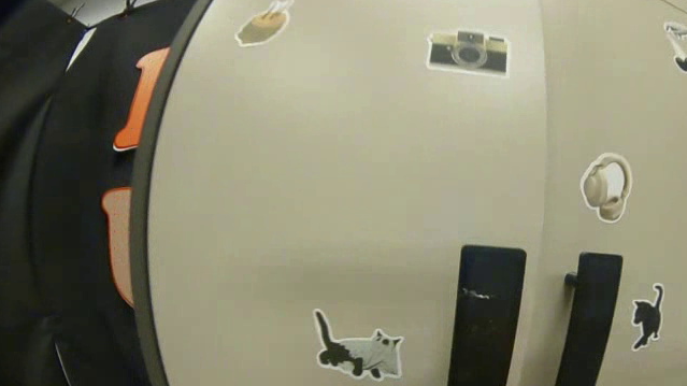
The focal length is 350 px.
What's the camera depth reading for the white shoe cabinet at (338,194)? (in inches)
8.1 inches

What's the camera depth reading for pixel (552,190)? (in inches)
7.4 inches

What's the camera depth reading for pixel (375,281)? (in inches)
7.8 inches

